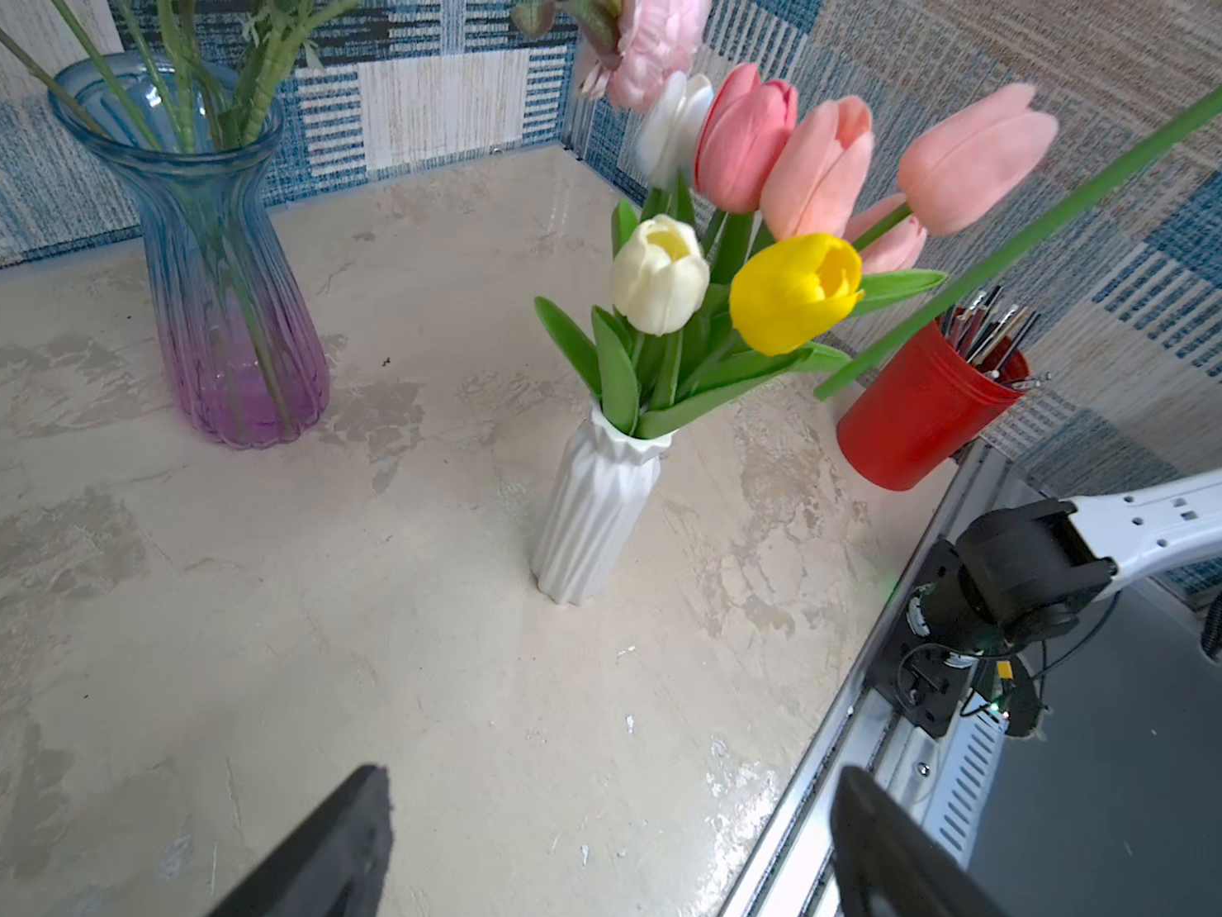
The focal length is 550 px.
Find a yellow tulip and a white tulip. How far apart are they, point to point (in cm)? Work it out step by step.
Yellow tulip: at (798, 283), depth ≈ 17.5 cm
White tulip: at (660, 266), depth ≈ 18.6 cm
Gap in the image plane ≈ 4.4 cm
Depth gap = 18.6 − 17.5 = 1.1 cm
Distance = √(gap in the image plane² + depth gap²) = √(4.4² + 1.1²) = 4.5 cm
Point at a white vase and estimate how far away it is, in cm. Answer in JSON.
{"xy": [611, 466], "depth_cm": 31.2}
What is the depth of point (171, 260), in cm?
32.4
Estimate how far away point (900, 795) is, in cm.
42.1
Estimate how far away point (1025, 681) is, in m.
0.513
